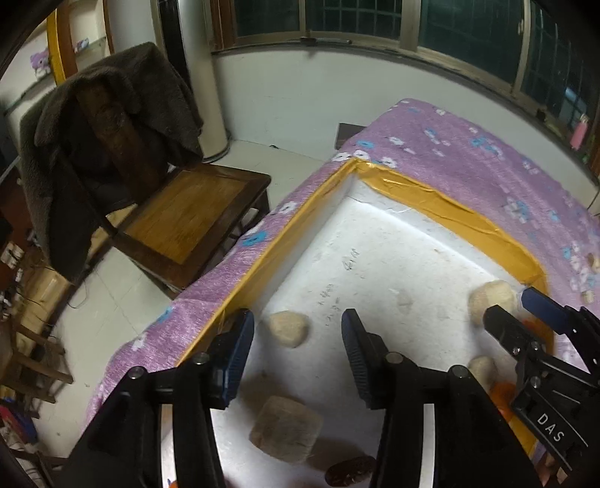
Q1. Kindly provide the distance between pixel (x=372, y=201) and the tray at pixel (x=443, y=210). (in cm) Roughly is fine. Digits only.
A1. 6

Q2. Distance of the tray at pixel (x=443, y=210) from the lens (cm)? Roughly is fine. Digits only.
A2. 17

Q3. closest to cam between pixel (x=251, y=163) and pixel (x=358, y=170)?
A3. pixel (x=358, y=170)

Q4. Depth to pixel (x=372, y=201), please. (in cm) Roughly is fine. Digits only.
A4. 20

